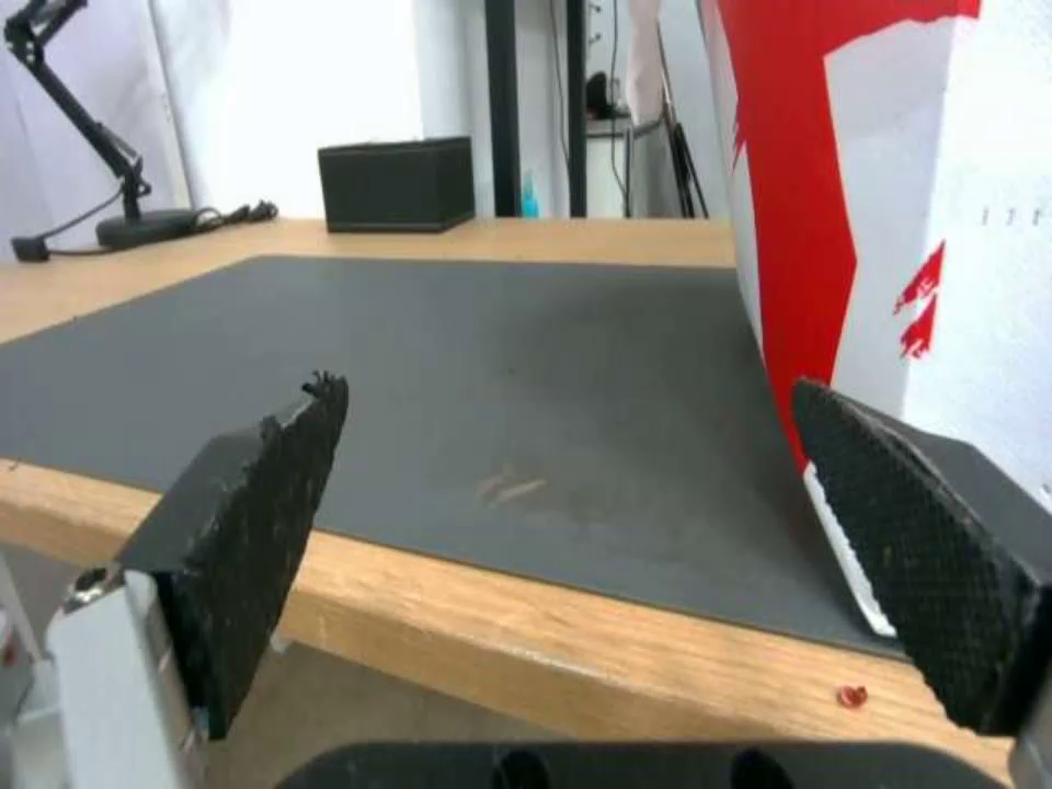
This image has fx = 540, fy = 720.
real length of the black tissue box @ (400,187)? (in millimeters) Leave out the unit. 227
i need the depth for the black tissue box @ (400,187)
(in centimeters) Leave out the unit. 77.2
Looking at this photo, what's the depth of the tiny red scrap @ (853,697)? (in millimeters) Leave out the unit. 162
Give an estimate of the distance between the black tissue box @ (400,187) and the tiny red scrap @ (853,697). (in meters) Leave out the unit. 0.732
